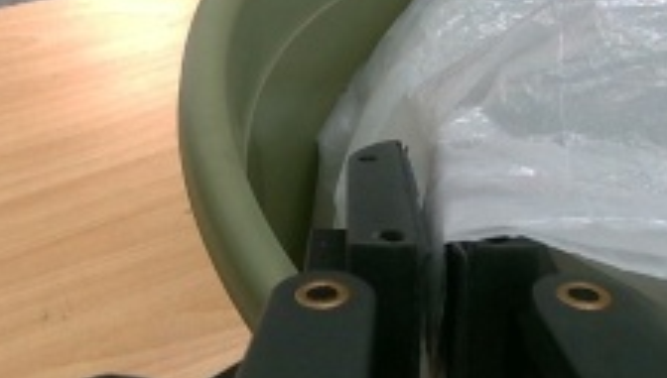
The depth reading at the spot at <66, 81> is 40.6 cm.
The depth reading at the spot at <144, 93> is 40.5 cm.
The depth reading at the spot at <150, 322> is 30.6 cm.
